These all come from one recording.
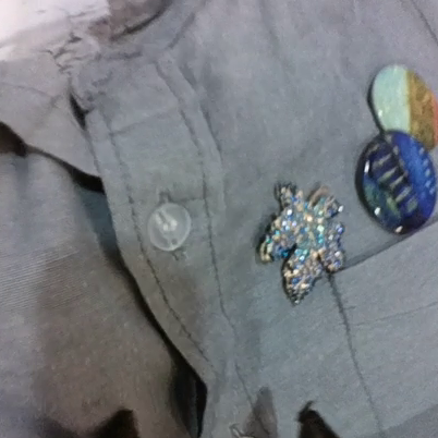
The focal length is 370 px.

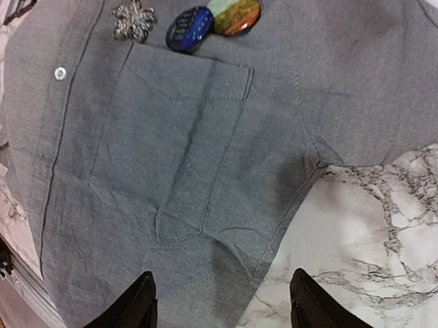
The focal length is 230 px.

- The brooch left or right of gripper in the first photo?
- Right.
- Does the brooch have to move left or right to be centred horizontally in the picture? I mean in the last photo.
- Right.
